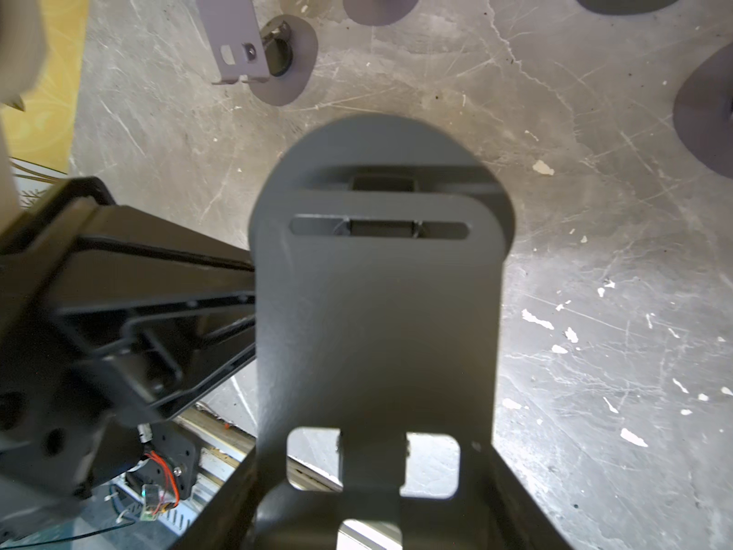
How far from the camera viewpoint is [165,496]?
359 mm

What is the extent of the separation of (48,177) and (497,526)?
0.707 metres

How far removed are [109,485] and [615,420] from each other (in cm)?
57.5

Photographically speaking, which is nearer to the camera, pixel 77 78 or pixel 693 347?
pixel 693 347

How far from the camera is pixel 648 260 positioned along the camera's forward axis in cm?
21.4

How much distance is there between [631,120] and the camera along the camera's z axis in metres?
0.218

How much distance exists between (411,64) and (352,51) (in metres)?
0.061

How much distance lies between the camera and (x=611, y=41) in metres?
0.222

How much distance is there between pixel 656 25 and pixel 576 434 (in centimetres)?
27.4

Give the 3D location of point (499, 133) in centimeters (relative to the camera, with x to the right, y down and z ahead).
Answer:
(10.6, -10.5, 24.8)

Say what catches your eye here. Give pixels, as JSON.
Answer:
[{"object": "back plate", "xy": [375, 308]}]

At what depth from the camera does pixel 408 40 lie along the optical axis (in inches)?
10.79

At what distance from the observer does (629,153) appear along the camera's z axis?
21.8 cm

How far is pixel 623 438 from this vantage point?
21.8cm

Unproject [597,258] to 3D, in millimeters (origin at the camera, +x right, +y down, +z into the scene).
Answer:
(167, -11, 224)

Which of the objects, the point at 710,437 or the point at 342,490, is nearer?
the point at 342,490

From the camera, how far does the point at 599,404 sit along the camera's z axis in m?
0.223

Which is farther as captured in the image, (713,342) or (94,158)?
(94,158)
